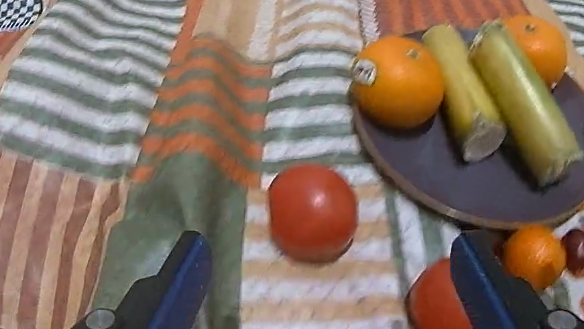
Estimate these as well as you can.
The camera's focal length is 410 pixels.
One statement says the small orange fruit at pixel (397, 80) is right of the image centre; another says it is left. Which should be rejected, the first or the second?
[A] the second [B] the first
A
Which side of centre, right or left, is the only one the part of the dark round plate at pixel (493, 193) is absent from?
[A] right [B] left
B
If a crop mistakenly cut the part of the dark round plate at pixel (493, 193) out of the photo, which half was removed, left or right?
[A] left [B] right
B
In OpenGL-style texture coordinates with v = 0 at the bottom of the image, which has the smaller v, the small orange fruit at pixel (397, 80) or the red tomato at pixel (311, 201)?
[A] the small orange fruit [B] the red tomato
B
